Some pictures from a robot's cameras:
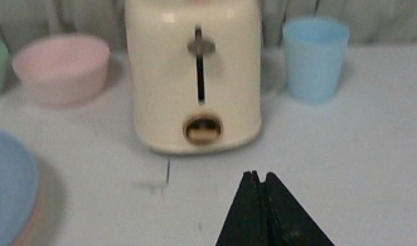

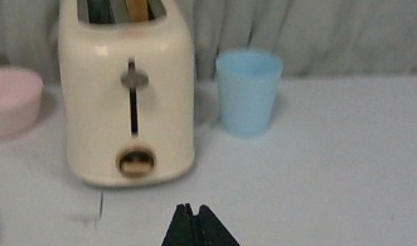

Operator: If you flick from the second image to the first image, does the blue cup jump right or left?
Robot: Right
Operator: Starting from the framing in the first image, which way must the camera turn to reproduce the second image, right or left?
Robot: Right
